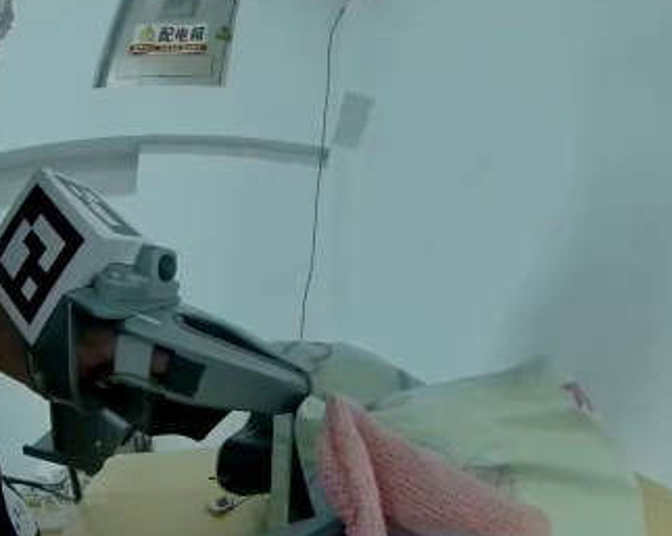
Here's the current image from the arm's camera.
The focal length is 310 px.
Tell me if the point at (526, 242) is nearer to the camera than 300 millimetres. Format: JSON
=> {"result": false}
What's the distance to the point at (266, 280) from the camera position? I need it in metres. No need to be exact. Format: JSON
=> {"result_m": 1.13}
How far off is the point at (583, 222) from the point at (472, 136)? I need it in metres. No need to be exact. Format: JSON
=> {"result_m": 0.32}
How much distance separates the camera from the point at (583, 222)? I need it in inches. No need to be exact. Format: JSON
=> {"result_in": 15}
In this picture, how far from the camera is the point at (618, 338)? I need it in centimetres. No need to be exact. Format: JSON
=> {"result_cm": 30}
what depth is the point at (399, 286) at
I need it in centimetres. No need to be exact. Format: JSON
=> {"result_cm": 84}
